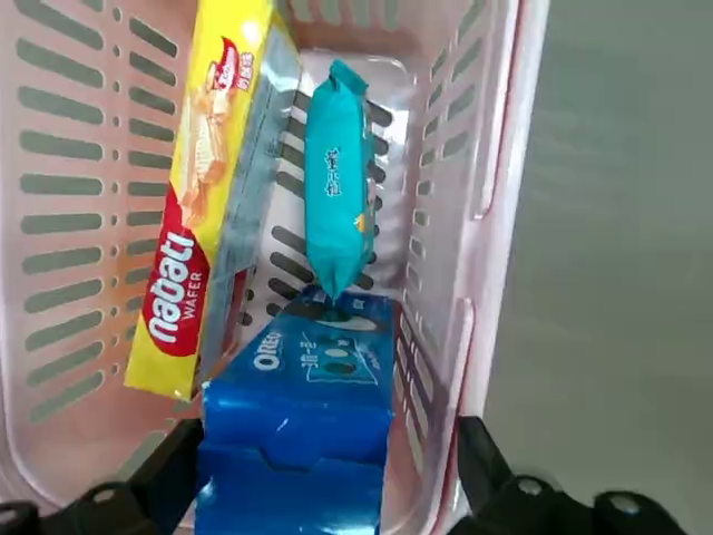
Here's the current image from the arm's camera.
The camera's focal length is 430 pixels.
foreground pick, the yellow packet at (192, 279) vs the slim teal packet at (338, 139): The yellow packet.
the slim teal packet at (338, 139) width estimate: 0.037 metres.
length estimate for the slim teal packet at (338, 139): 0.129 metres.
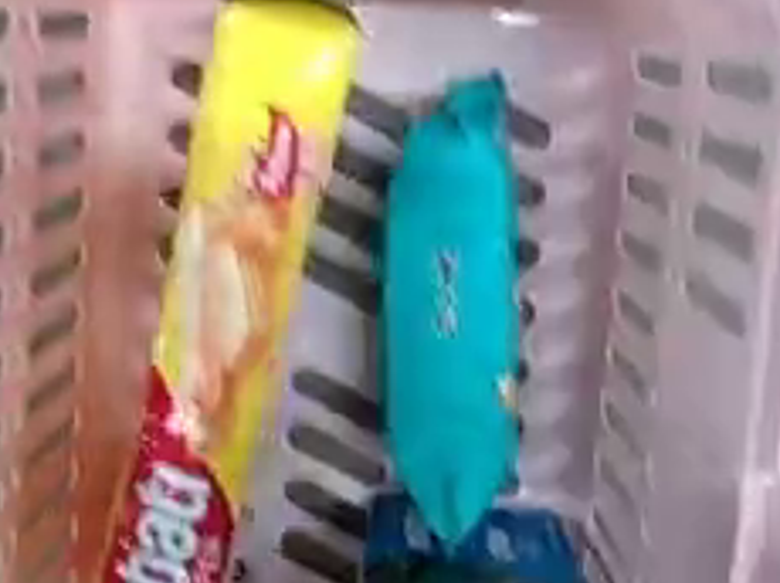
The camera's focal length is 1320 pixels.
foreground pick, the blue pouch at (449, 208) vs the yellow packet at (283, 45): The yellow packet.
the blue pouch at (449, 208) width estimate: 0.036 metres.
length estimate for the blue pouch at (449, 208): 0.129 metres.
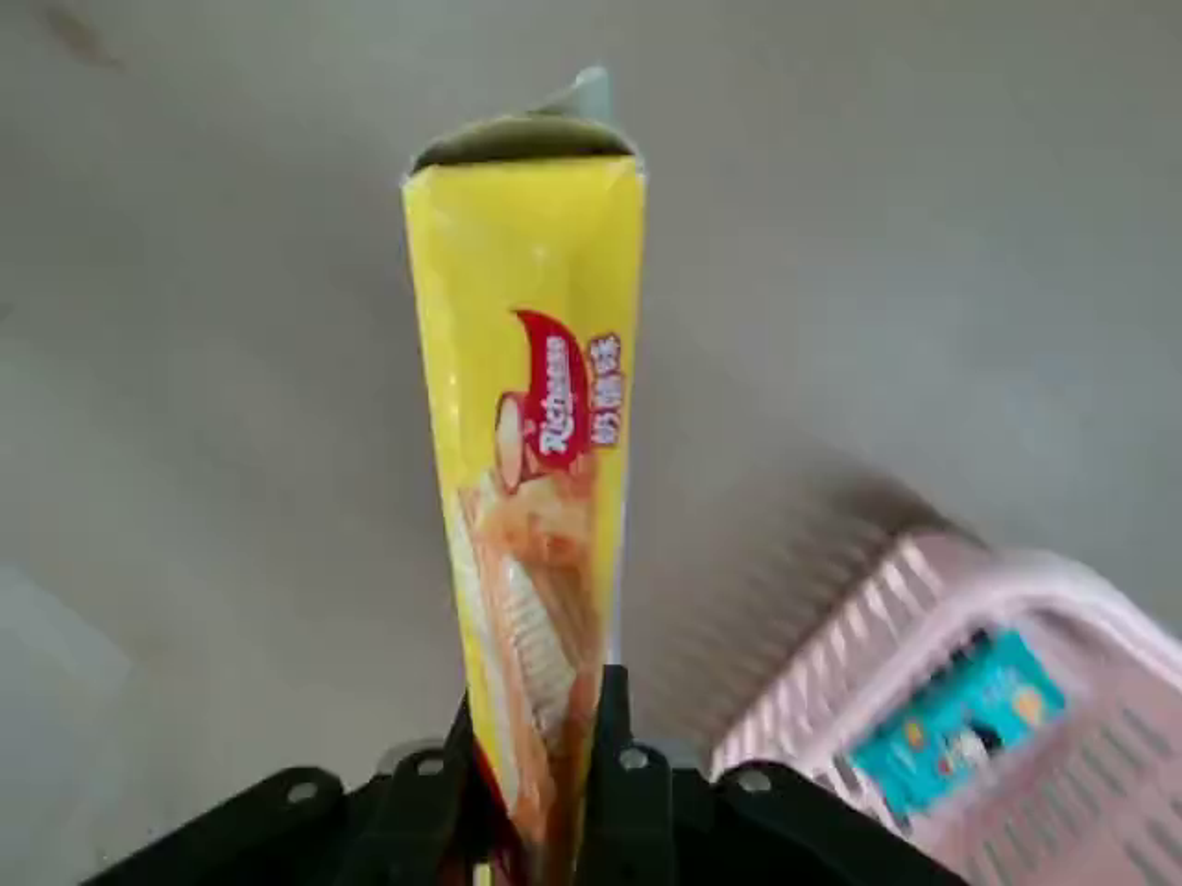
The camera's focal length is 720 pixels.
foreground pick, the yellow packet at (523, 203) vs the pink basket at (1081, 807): The yellow packet.
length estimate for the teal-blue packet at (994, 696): 0.122 metres.
